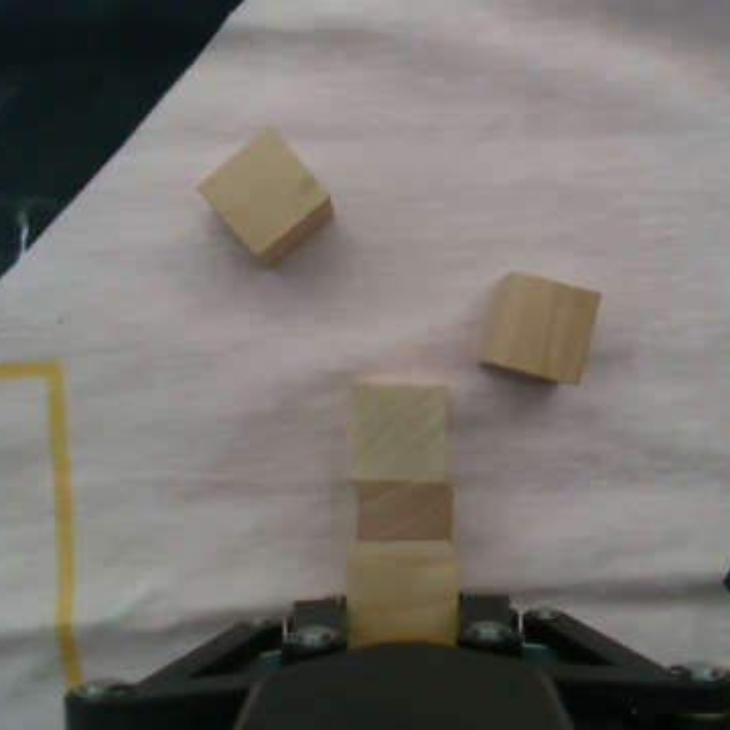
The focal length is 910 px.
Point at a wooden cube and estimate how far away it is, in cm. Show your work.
Pixel: (396, 412)
Opposite edges: (398, 384), (398, 481)
Size in pixels = 481 - 384 = 97 px
Real size ~ 3.0 cm
Depth = focal length * real size / size in pixels = 910 * 3.0 / 97 = 28.1 cm
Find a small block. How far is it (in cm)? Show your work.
Pixel: (404, 507)
Opposite edges: (357, 512), (451, 512)
Size in pixels = 451 - 357 = 94 px
Real size ~ 2.9 cm
Depth = focal length * real size / size in pixels = 910 * 2.9 / 94 = 28.1 cm
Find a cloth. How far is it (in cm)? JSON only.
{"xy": [639, 151], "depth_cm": 31.4}
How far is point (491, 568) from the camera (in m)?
0.308
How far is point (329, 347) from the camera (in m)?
0.309
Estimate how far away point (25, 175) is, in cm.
30.8
